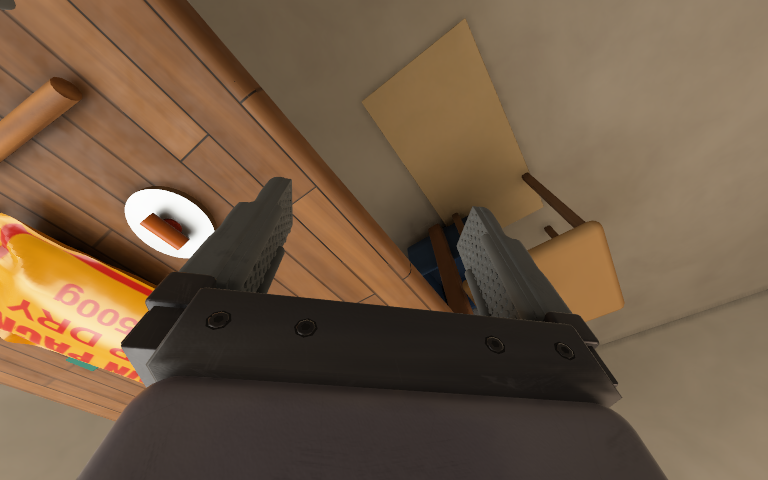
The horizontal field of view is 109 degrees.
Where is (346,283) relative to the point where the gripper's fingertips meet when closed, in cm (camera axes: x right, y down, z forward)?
(-6.6, 9.2, 34.5)

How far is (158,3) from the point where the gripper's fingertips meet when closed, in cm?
33.4

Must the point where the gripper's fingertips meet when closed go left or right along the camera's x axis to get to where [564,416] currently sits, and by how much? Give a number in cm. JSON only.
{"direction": "right", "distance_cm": 3.6}

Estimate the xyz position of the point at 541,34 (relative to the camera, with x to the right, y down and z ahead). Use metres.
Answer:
(0.498, -0.649, 0.878)

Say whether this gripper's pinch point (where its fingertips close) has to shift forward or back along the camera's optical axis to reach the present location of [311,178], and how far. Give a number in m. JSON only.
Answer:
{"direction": "forward", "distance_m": 0.229}

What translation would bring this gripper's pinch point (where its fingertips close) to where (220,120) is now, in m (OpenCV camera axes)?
(-0.196, -0.131, 0.183)

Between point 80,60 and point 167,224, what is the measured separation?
0.196 meters

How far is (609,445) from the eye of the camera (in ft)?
0.164

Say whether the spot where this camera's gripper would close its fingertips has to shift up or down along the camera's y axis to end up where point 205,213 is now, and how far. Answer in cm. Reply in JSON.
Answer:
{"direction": "up", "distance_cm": 2.4}

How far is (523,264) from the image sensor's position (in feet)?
0.364

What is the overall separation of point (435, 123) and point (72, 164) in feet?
3.085

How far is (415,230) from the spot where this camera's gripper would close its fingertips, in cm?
115.7

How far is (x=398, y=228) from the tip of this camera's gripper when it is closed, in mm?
1141

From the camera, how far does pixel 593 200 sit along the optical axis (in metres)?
1.226

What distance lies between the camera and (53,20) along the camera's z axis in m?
0.279

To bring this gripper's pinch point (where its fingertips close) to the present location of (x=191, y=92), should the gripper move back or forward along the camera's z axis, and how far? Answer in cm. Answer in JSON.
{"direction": "forward", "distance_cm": 16.5}

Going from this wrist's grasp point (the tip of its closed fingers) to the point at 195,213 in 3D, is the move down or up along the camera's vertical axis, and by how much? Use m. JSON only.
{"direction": "up", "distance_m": 0.024}

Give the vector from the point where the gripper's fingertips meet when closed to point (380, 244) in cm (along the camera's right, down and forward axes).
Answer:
(-0.4, 2.1, 29.9)

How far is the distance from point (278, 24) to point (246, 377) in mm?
1094

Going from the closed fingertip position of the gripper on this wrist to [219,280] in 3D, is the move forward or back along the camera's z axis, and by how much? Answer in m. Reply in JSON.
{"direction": "back", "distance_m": 0.074}
